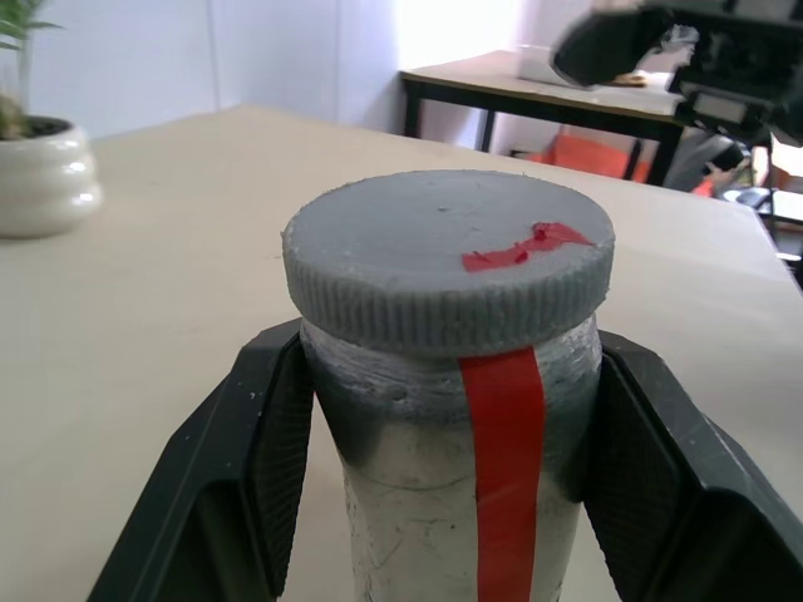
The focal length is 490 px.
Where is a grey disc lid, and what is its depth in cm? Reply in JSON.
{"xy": [378, 275], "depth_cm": 6.1}
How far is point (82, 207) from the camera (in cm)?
38.9
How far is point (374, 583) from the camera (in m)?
0.089
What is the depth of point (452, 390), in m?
0.062
